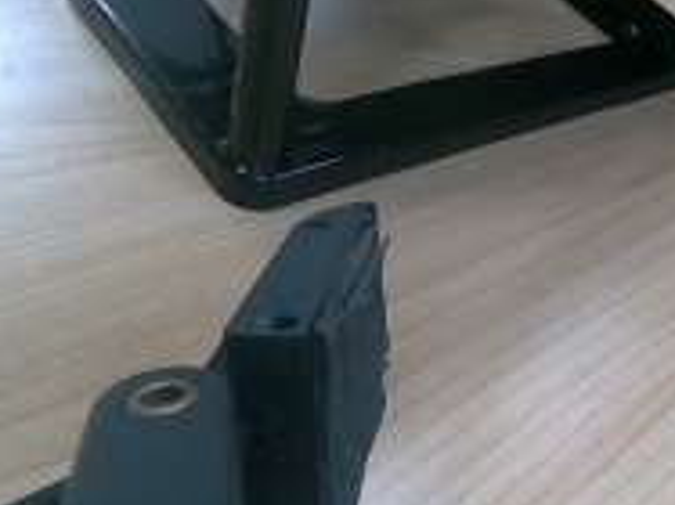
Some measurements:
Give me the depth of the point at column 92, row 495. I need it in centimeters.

6.7 cm, roughly.

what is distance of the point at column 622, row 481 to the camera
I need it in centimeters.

Approximately 20.0 cm.

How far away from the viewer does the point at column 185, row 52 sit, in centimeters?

The camera is 27.6 cm from the point at column 185, row 52.

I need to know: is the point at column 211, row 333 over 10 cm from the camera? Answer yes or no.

Yes.

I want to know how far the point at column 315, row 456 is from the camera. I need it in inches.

It's about 3.3 in away.

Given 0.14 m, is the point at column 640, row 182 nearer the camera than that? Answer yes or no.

No.

